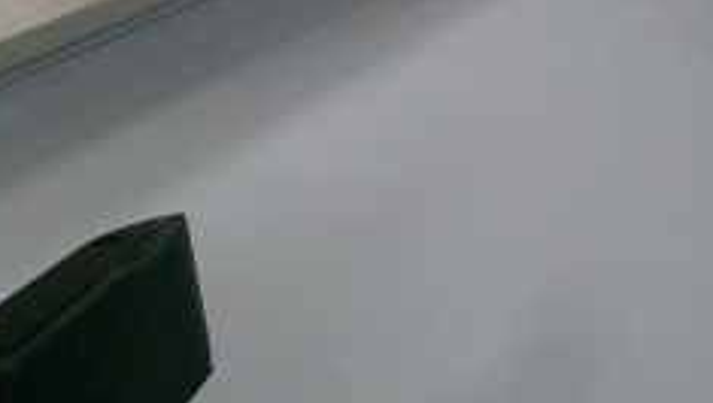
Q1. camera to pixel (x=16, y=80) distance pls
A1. Seen from the camera, pixel (x=16, y=80) lies at a depth of 23.1 cm.

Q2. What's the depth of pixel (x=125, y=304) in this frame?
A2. The range from the camera to pixel (x=125, y=304) is 8.0 cm.

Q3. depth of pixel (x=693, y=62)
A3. Pixel (x=693, y=62) appears at a camera distance of 23.4 cm.

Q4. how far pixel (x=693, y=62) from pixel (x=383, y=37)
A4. The distance of pixel (x=693, y=62) from pixel (x=383, y=37) is about 11.5 cm.

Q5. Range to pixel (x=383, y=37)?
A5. Pixel (x=383, y=37) lies at roughly 24.7 cm from the camera.

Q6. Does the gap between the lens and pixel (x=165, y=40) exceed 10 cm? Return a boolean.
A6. True

